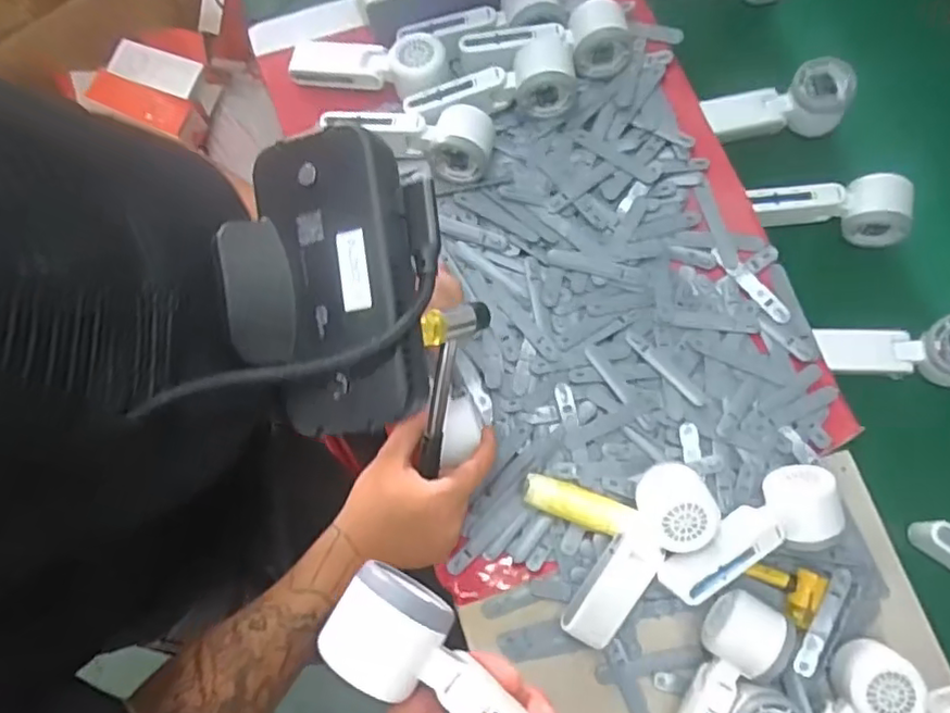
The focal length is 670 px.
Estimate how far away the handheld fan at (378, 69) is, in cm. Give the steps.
Endpoints: (289, 75), (448, 63)
Physical span: about 16.0 cm
Apparent span = sqrt((448 - 289)^2 + (75 - 63)^2) = 159 px
Distance from the camera = focal length * physical span / apparent span = 670 * 16.0 / 159 = 67.4 cm
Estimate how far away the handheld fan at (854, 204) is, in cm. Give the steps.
Endpoints: (761, 226), (914, 205)
Physical span: about 15.0 cm
Apparent span = sqrt((914 - 761)^2 + (226 - 205)^2) = 154 px
Distance from the camera = focal length * physical span / apparent span = 670 * 15.0 / 154 = 65.3 cm
